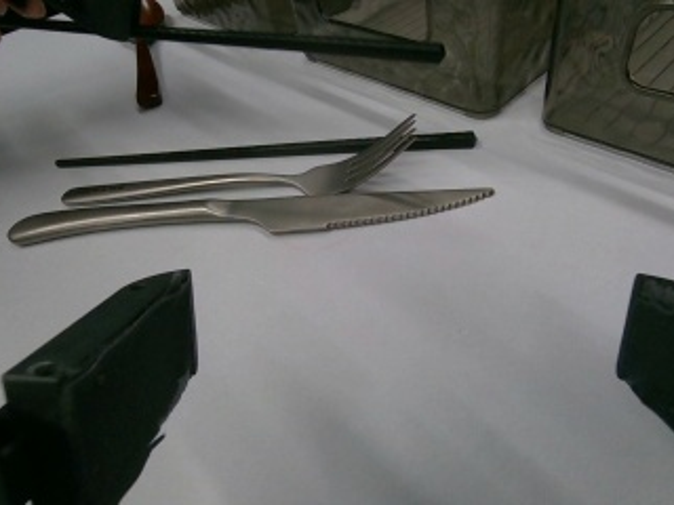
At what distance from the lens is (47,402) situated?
2.26 inches

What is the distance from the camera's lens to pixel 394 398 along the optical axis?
14.1 centimetres

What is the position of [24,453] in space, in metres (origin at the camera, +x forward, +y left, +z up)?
(0.059, 0.039, -0.025)

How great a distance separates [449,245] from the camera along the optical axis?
0.581 feet

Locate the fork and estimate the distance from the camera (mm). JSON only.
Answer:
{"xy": [241, 184], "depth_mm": 226}

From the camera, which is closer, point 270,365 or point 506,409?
point 506,409

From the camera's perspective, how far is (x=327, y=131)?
0.245 metres

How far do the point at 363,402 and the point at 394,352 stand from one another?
0.020 metres

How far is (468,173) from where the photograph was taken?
0.662ft

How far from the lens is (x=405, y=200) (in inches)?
7.68

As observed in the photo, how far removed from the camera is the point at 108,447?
0.065 meters

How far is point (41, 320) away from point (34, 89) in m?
0.253

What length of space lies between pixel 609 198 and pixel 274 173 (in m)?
0.151

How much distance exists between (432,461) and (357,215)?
10.2cm

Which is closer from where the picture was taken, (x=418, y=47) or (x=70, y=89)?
(x=418, y=47)

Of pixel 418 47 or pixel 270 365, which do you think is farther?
pixel 418 47

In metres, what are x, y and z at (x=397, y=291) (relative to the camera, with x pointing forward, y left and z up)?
(0.168, -0.022, -0.014)

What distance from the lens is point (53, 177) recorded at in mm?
269
